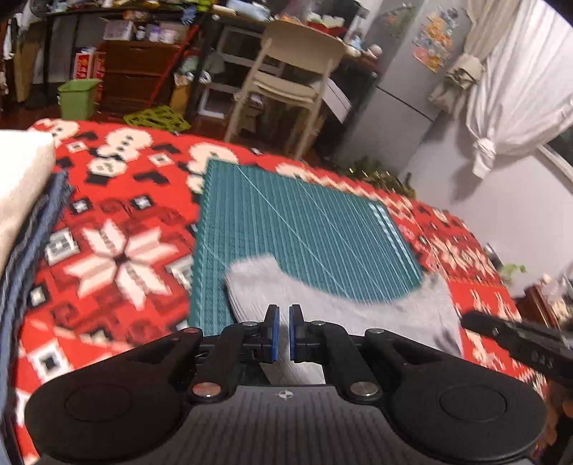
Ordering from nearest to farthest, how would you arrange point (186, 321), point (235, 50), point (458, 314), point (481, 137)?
1. point (186, 321)
2. point (458, 314)
3. point (481, 137)
4. point (235, 50)

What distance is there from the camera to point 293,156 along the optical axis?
1.459m

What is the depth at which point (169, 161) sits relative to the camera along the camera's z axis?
298 mm

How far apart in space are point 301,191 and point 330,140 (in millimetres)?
1410

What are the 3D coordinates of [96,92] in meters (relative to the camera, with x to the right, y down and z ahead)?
(-1.117, -0.923, 1.053)

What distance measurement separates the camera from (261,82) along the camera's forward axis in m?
1.034

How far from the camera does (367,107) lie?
4.351 ft

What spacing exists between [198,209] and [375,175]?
1.430 meters

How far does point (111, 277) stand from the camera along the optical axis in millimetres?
176

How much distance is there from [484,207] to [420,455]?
1543 millimetres

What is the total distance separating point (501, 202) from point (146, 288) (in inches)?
59.66

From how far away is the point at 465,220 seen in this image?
49.93 inches

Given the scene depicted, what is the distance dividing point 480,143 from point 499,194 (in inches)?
11.12

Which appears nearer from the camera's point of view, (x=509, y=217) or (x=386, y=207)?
(x=386, y=207)

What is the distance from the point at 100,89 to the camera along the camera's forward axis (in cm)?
109.9

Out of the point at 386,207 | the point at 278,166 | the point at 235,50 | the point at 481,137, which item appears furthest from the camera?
the point at 235,50

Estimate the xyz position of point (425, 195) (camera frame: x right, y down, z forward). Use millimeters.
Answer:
(915, -360, 1568)

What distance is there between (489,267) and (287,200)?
0.489 m

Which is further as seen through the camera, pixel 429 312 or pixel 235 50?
pixel 235 50

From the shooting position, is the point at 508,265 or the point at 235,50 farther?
the point at 235,50

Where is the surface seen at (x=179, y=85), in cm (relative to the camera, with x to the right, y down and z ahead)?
(-60.4, -92.5, 120.1)

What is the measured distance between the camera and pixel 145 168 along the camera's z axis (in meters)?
0.274

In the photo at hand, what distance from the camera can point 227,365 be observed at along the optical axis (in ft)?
0.234
